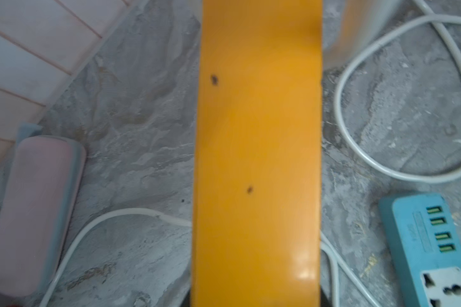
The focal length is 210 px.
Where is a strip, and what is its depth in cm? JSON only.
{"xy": [257, 142], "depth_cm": 5.6}
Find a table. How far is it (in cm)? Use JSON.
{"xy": [449, 116], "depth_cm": 23.9}
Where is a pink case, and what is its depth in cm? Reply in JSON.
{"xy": [33, 214], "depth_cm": 24.3}
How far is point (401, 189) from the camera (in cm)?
23.1
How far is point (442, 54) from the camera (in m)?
0.253
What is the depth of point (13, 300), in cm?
26.6
